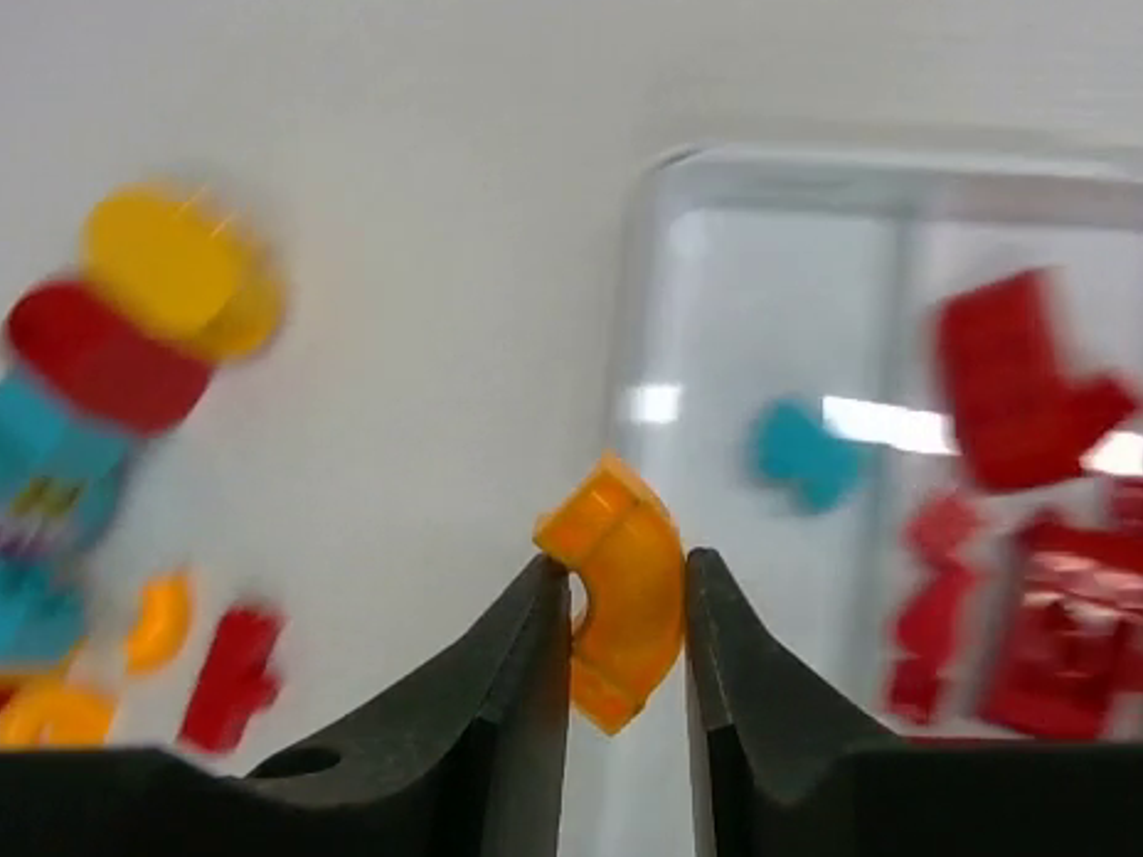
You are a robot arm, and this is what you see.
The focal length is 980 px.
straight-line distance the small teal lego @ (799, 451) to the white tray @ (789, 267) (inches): 2.7
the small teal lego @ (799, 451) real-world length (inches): 1.3
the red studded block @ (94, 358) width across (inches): 1.3
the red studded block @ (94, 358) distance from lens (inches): 12.3
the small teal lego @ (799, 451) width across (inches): 0.8
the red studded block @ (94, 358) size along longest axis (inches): 2.5
